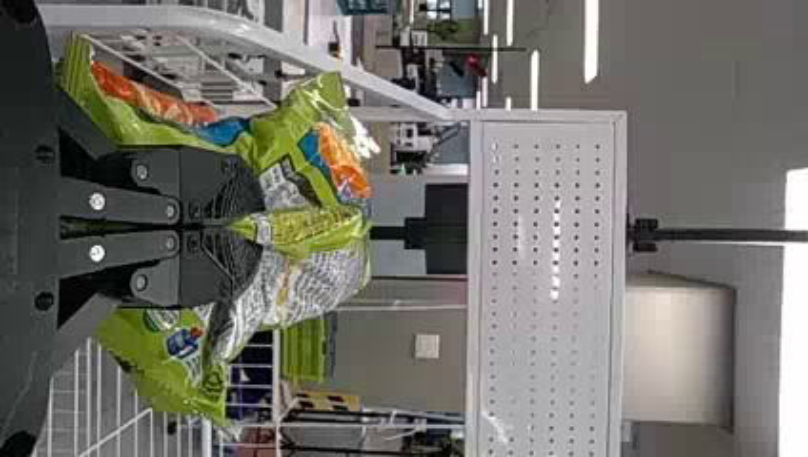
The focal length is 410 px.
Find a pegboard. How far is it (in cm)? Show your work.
Pixel: (547, 181)
Opposite edges: (471, 289), (622, 289)
Apparent size = 622 − 471 = 151 px
Physical size ≈ 18.4 cm
Distance = focal length × physical size ÷ apparent size = 410 × 18.4 ÷ 151 = 50.0 cm
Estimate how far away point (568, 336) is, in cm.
51.1
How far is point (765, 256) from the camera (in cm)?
189.0
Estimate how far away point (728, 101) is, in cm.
214.9
